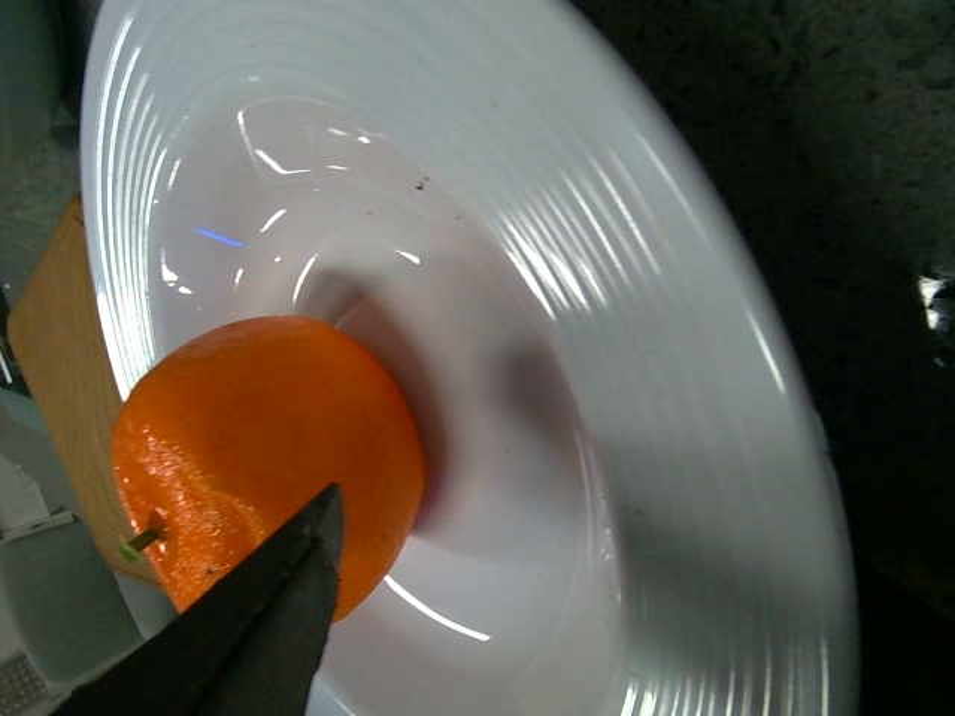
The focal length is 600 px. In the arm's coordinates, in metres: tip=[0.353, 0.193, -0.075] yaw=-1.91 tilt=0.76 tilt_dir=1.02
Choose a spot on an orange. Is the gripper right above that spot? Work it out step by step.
Orange: pixel (270, 409)
Spot straight below the gripper: (585, 458)
Gap right in the picture ≈ -0.051 m
Gap up in the picture ≈ 0.005 m
Picture right, in the arm's axes = (cos(yaw), sin(yaw)) = (cos(-1.91), sin(-1.91)) = (-0.333, -0.943)
Picture up, in the arm's axes = (-sin(yaw), cos(yaw)) = (0.943, -0.333)
Move = gap right × picture right + gap up × picture up = -0.051 × (-0.333, -0.943) + 0.005 × (0.943, -0.333) = (0.022, 0.046) m
New position = tip + move = (0.353, 0.193) + (0.022, 0.046) = (0.375, 0.239) m
Distance to move = √(0.022² + 0.046²) = 0.051 m
Lined up (within 0.02 m)? 0.051 ≥ 0.02, so no
